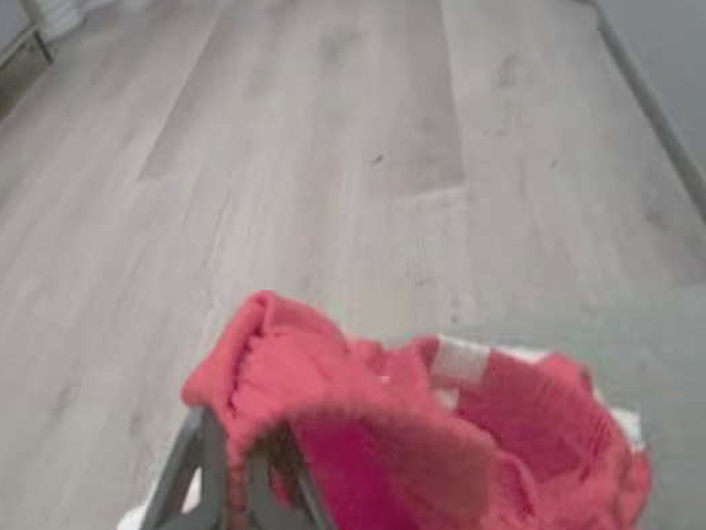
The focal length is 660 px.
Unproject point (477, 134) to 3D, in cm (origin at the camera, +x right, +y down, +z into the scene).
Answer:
(21.7, -23.0, 130.1)

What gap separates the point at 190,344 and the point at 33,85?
1895 millimetres

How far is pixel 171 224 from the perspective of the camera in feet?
4.423

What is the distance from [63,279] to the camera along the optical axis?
4.234ft

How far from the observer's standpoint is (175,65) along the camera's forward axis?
2122mm

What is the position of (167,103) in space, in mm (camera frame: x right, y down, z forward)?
(-521, -455, 1886)

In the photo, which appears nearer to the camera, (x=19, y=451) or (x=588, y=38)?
(x=19, y=451)

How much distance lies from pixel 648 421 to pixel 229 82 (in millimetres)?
1712

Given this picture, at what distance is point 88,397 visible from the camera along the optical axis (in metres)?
0.986

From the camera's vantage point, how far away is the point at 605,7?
1231 mm

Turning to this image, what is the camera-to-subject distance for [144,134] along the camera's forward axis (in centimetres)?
176.1

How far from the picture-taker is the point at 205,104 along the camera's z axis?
1.799 m

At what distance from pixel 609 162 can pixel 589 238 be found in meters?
0.190

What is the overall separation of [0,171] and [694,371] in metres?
1.976

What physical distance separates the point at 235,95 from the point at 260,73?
0.372 feet

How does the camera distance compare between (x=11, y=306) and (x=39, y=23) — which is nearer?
(x=11, y=306)

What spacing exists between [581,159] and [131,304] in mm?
786

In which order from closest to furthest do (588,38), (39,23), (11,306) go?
(11,306) → (588,38) → (39,23)

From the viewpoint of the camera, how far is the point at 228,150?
60.61 inches

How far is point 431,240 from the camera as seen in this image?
108.7 cm

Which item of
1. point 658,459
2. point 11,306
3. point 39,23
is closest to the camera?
point 658,459

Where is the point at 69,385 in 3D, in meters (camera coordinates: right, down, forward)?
(-0.468, 0.194, 1.025)

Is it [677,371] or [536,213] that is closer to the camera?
[677,371]
